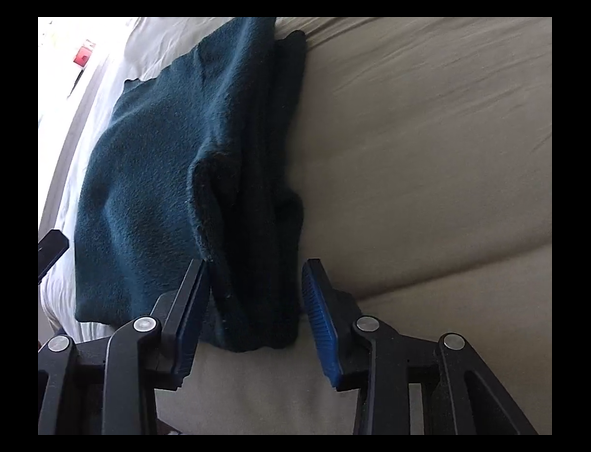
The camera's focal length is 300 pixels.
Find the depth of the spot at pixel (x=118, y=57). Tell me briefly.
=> Around 55.9 cm.
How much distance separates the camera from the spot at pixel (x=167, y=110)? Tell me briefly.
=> Around 21.8 cm.
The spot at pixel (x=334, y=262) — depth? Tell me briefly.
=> The camera is 13.8 cm from the spot at pixel (x=334, y=262).
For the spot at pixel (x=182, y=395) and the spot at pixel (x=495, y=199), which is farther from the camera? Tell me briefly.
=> The spot at pixel (x=182, y=395) sits farther back.
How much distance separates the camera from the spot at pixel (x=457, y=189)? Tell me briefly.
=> It's 11.3 cm away.
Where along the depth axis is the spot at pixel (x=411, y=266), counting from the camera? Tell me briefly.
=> It's about 11.7 cm away.
